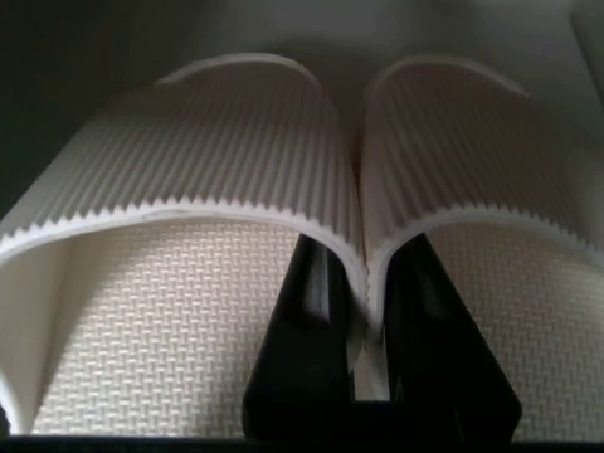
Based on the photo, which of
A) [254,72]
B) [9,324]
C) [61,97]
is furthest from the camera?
[61,97]

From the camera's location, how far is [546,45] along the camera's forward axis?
0.249 metres

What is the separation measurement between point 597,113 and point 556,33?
0.218ft

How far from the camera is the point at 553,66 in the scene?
24.2cm

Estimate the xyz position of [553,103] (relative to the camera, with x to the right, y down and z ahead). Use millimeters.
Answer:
(143, -70, 227)

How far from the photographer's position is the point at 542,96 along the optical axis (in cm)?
23.3

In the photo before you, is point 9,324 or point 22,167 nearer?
point 9,324

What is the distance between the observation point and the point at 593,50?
9.08 inches

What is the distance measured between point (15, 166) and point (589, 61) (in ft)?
1.024

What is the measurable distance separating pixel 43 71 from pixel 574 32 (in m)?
0.312

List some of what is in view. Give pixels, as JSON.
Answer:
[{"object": "white slippers", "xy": [230, 189]}]

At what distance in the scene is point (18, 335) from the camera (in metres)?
0.128

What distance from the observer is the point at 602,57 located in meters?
0.221

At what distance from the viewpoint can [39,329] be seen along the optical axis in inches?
5.22

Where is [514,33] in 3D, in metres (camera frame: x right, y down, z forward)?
(0.135, -0.123, 0.255)

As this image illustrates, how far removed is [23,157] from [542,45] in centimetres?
29.7

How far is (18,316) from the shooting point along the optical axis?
0.421ft

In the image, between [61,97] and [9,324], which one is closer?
[9,324]
